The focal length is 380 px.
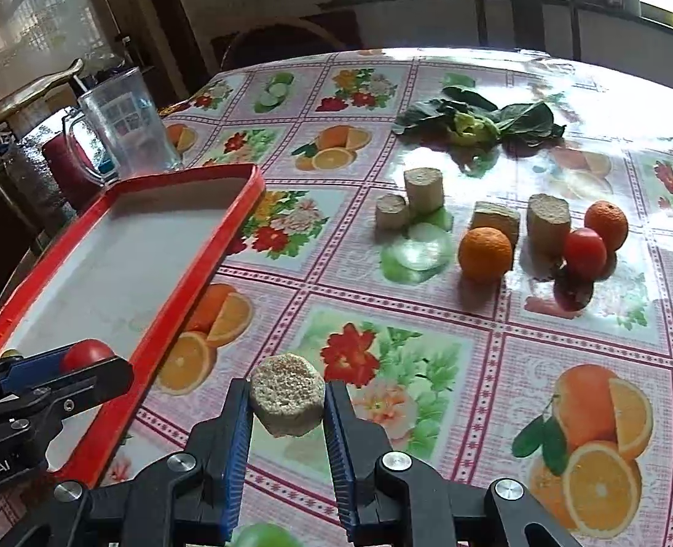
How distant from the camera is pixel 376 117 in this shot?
1.323ft

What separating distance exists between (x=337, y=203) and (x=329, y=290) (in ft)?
0.32

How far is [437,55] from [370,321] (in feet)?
1.34

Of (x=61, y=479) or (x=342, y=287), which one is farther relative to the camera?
(x=342, y=287)

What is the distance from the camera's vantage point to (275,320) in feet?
0.76

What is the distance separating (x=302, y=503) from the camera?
0.15 metres

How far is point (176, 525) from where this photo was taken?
0.182 feet

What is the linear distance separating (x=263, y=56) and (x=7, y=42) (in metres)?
1.36

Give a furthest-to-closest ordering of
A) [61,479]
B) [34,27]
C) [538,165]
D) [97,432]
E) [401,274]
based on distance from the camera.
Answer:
1. [34,27]
2. [538,165]
3. [401,274]
4. [97,432]
5. [61,479]

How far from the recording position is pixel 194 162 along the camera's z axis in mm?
447

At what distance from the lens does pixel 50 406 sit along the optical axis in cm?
10.4

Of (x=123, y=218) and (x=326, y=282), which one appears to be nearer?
(x=326, y=282)

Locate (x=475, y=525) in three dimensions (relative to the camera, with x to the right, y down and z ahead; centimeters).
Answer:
(3.1, 5.2, 6.3)

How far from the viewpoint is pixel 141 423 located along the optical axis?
0.19 metres

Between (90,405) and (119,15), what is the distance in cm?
181.4

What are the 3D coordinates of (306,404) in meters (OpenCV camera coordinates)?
(-0.008, 0.036, 0.100)

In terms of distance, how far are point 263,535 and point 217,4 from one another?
2.01 m

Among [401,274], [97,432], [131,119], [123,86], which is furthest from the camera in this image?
[131,119]

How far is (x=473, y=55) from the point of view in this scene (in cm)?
42.9

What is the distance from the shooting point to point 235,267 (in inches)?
10.93

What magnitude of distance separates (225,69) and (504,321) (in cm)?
197.9

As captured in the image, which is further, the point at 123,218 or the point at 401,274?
the point at 123,218

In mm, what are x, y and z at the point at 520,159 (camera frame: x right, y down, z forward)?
(172, -105, 310)
